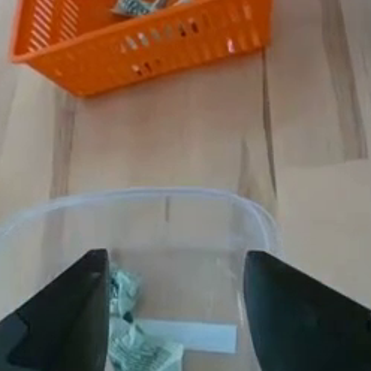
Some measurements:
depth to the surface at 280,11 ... 29.5 cm
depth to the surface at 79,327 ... 7.2 cm
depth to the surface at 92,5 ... 34.6 cm
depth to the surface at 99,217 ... 26.7 cm
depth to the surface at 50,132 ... 30.9 cm
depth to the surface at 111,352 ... 21.6 cm
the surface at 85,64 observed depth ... 27.2 cm
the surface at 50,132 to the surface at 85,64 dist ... 5.9 cm
